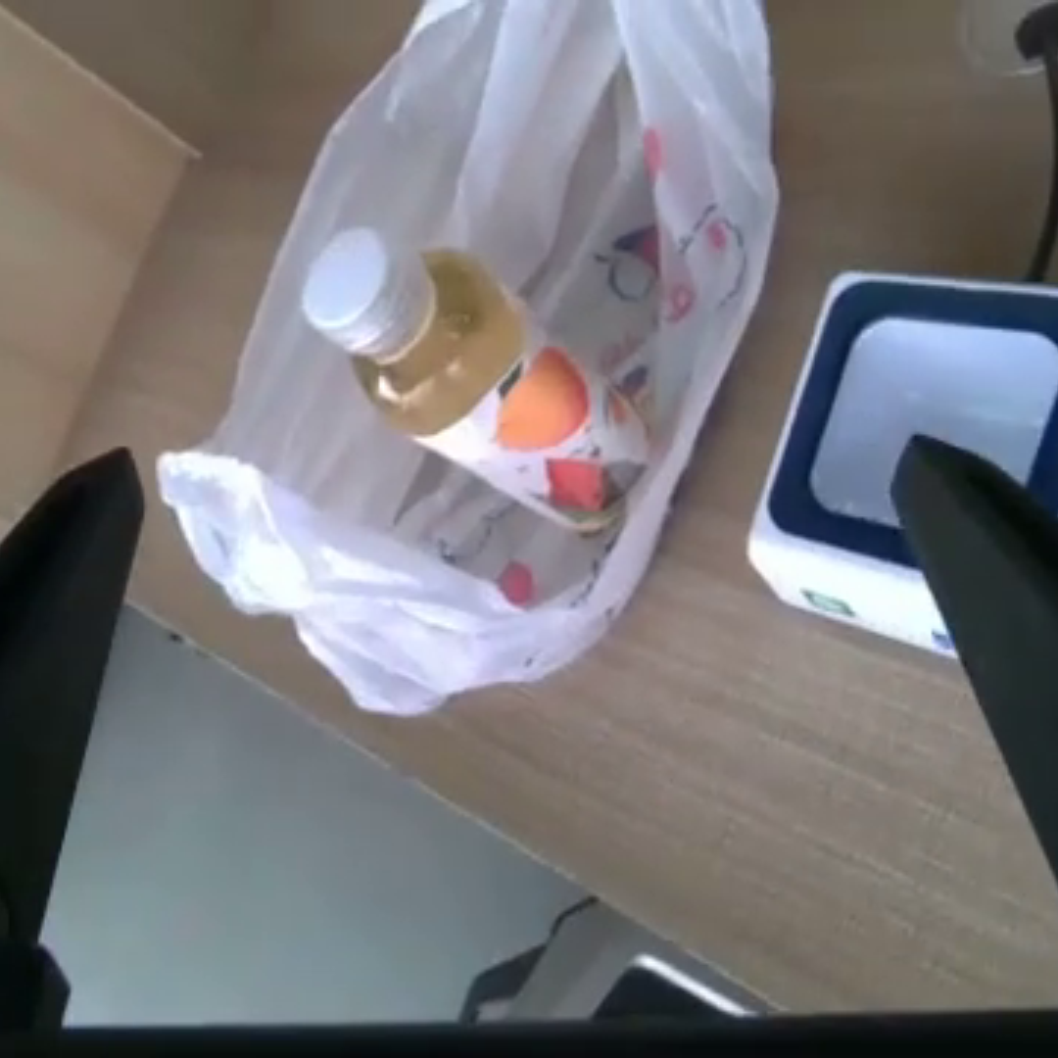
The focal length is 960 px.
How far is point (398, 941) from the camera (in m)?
1.316
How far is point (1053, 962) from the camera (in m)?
0.311
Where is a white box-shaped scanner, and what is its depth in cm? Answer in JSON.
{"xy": [1003, 368], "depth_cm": 31.0}
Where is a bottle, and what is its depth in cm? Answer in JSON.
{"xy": [474, 386], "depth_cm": 35.3}
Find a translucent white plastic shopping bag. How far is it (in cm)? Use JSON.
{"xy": [551, 142], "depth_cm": 51.8}
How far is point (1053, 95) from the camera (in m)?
0.406
